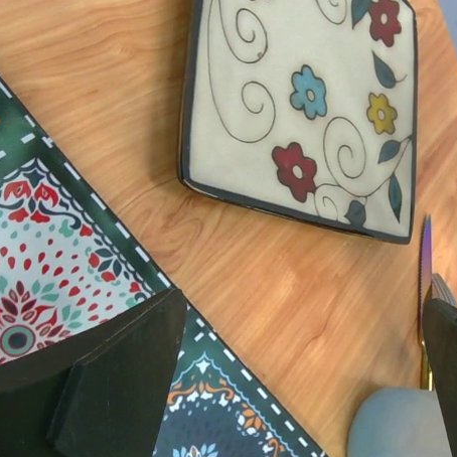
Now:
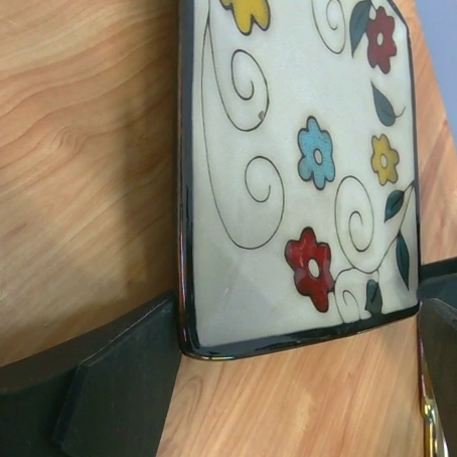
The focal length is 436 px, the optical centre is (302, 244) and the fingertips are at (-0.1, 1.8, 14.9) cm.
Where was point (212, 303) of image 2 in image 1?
[203, 158]
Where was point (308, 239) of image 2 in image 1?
[294, 150]
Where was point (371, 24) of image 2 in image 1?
[374, 6]
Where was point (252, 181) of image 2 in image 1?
[247, 97]
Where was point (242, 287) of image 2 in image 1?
[233, 161]
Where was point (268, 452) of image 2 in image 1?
[252, 297]
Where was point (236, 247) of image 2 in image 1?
[228, 134]
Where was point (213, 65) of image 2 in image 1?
[220, 14]
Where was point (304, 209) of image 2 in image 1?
[293, 129]
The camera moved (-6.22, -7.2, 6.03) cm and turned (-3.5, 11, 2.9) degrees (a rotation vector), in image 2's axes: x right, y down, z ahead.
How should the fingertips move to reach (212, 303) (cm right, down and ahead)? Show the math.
In image 1: (203, 158)
Lens distortion: small
Without the rotation = (203, 158) rotated by (3.5, -11, -2.9) degrees = (102, 131)
Shift in y = 131 - 303 = -172 px
Pixels from centre = 131 - 244 = -113 px
Depth = (focal length * move down - pixels from centre * move ahead) / shift = (436 * (-7.2) - (-113) * 6.03) / (-172) = (-3139.2 - (-681.39)) / (-172) = -2457.81 / (-172) = 14.3 cm
Right of the camera = (x - centre x) * depth / focal length = (212 - 302) * 14.3 / 436 = -3.0 cm
Down from the camera = (y - centre y) * depth / focal length = (303 - 244) * 14.3 / 436 = 1.9 cm
From the fingertips = (right, down, depth) - fingertips = (-3.0, 1.9, 14.3) - (-0.1, 1.8, 14.9) = (-2.9, 0.1, -0.6) cm
If I closed now, would that point be between the fingertips? maybe
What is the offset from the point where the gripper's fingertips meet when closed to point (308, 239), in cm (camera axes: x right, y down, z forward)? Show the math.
In image 1: (294, 150)
Lens distortion: small
Without the rotation = (294, 150) rotated by (3.5, -11, -2.9) degrees = (202, 122)
Shift in y = 122 - 239 = -117 px
Pixels from centre = 122 - 244 = -122 px
Depth = (focal length * move down - pixels from centre * move ahead) / shift = (436 * (-7.2) - (-122) * 6.03) / (-117) = (-3139.2 - (-735.66)) / (-117) = -2403.54 / (-117) = 20.5 cm
Right of the camera = (x - centre x) * depth / focal length = (308 - 302) * 20.5 / 436 = 0.3 cm
Down from the camera = (y - centre y) * depth / focal length = (239 - 244) * 20.5 / 436 = -0.2 cm
From the fingertips = (right, down, depth) - fingertips = (0.3, -0.2, 20.5) - (-0.1, 1.8, 14.9) = (0.4, -2.0, 5.6) cm
If I closed now, would that point be between the fingertips? no
